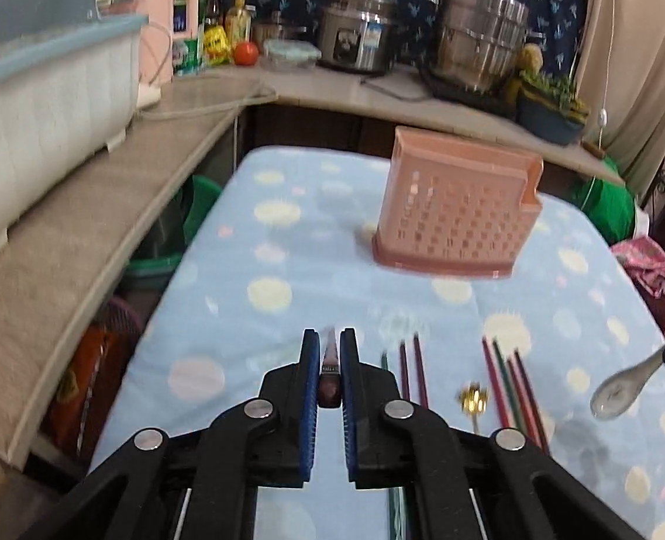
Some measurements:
[request] Depth of the spot at pixel [110, 169] from the viewer? [mm] Return JSON.
[reply] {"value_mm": 369}
[request] The spot at pixel [578, 270] — depth? [mm] Return JSON.
[reply] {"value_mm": 457}
[request] Along the viewing direction, how far away is the spot at pixel [123, 85]? [mm] Return JSON.
[reply] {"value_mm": 347}
[request] How much distance separates the camera from the spot at pixel [268, 5]? [mm] Return JSON.
[reply] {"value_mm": 1050}
